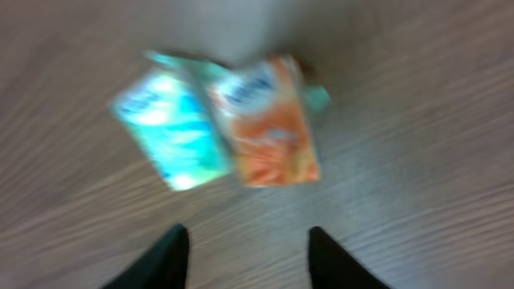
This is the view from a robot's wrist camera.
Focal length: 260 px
Hey, is the snack bag seen at (255, 93) within 20 cm of your fingertips right now? (Y/N)

Y.

Where's the teal packet seen at (157, 108) relative to you, gripper frame, all three ways? Answer in a sentence.

In gripper coordinates, the offset from the fingertips to the teal packet seen at (157, 108) is 5.9 cm left, 2.5 cm up and 8.0 cm forward.

